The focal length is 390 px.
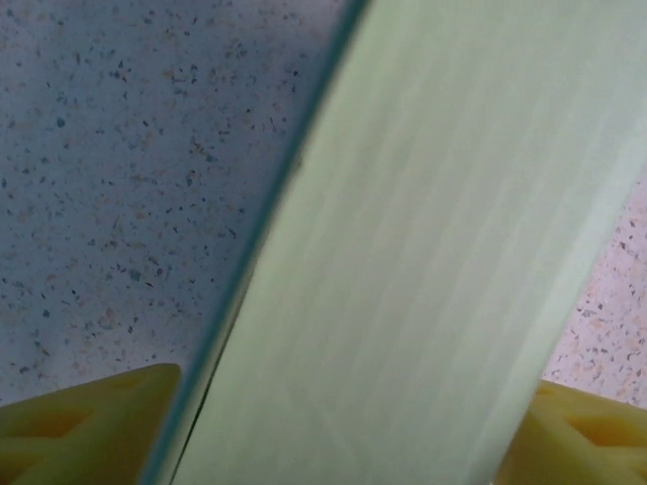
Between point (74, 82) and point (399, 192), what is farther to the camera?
point (74, 82)

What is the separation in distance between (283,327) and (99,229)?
122 millimetres

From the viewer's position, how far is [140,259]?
15.3 centimetres

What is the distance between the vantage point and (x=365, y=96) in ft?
0.190

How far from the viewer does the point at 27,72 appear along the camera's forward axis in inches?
5.62

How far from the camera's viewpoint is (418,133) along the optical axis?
0.057m

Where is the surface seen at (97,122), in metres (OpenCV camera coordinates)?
(-0.084, -0.045, 0.146)

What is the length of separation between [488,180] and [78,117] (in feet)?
0.493

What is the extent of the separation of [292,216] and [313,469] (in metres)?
0.040

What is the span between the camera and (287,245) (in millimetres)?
60

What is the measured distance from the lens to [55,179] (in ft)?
0.485

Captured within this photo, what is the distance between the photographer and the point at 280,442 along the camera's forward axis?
0.201 feet

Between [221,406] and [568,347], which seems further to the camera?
[568,347]

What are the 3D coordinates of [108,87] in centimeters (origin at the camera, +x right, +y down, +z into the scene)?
(-8.0, -5.7, 14.4)

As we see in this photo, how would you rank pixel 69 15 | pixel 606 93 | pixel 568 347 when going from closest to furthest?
pixel 606 93, pixel 69 15, pixel 568 347

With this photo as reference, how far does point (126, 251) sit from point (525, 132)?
14.4 centimetres

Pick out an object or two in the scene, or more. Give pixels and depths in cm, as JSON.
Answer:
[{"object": "box wall", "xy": [403, 252], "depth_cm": 6.0}]

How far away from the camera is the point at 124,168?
148mm
